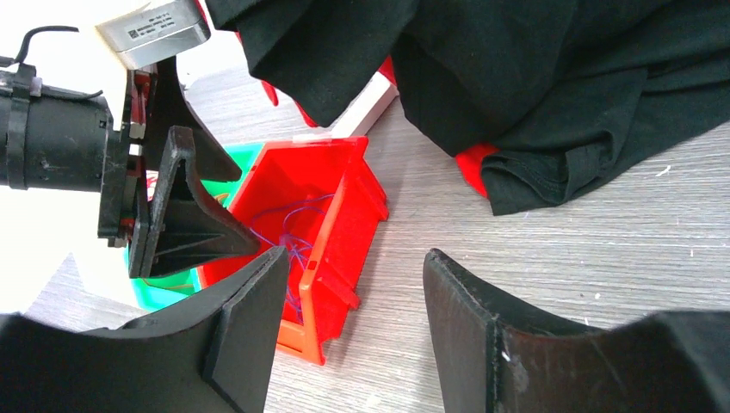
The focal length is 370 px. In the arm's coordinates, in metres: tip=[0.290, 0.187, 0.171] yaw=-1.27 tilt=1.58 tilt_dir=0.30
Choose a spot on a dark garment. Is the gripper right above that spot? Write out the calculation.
Dark garment: pixel (581, 82)
Going straight down, the gripper lands at: (452, 369)
Gap right in the image ~ 0.147 m
Gap up in the image ~ 0.185 m
Image right, in the arm's axes = (cos(yaw), sin(yaw)) = (cos(-1.27), sin(-1.27)) = (0.296, -0.955)
Image up, in the arm's axes = (-sin(yaw), cos(yaw)) = (0.955, 0.296)
Move = gap right * image right + gap up * image up = 0.147 * (0.296, -0.955) + 0.185 * (0.955, 0.296) = (0.220, -0.086) m
Target = tip + move = (0.290, 0.187) + (0.220, -0.086) = (0.510, 0.101) m
Distance to move = sqrt(0.220**2 + (-0.086)**2) = 0.236 m
Lined up (within 0.02 m)? 0.236 >= 0.02, so no
